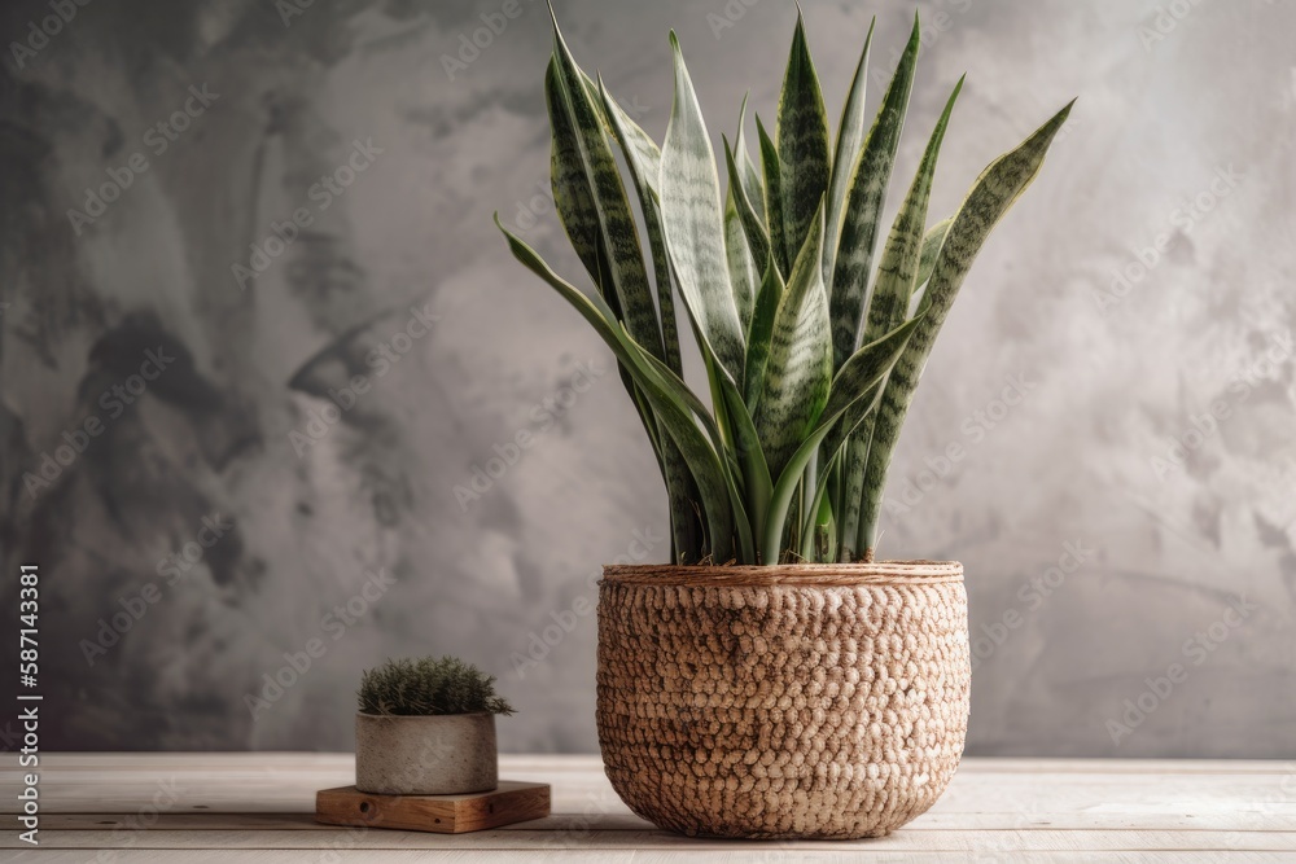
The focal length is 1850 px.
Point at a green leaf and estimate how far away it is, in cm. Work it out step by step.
Position in the image: (652, 220)
Edges: (601, 80), (691, 562)
Size in pixels = √((691 − 601)² + (562 − 80)²) = 490 px
True size ≈ 32.0 cm
Depth = focal length × true size / size in pixels = 1850 × 32.0 / 490 = 120.8 cm
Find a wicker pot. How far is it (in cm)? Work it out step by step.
Position in the image: (782, 694)
Edges: (598, 705), (968, 689)
Size in pixels = √((968 − 598)² + (705 − 689)²) = 370 px
True size ≈ 22.6 cm
Depth = focal length × true size / size in pixels = 1850 × 22.6 / 370 = 113.0 cm
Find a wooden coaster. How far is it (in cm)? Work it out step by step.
Position in the image: (434, 808)
Edges: (315, 811), (548, 806)
Size in pixels = √((548 − 315)² + (811 − 806)²) = 233 px
True size ≈ 15.3 cm
Depth = focal length × true size / size in pixels = 1850 × 15.3 / 233 = 121.5 cm
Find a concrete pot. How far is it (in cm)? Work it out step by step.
Position in the image: (425, 754)
Edges: (355, 754), (497, 754)
Size in pixels = 497 − 355 = 142 px
True size ≈ 9.3 cm
Depth = focal length × true size / size in pixels = 1850 × 9.3 / 142 = 121.2 cm
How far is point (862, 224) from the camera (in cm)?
118.1
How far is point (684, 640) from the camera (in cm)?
113.0
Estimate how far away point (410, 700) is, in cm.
123.3
